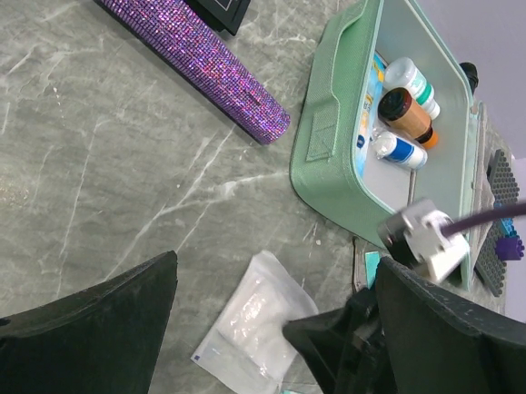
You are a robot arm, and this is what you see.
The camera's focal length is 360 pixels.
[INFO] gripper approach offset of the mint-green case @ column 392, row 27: 15 in.
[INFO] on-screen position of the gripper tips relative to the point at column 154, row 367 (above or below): Above.
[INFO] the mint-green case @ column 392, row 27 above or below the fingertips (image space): Above.
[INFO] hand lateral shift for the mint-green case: 5 in right.
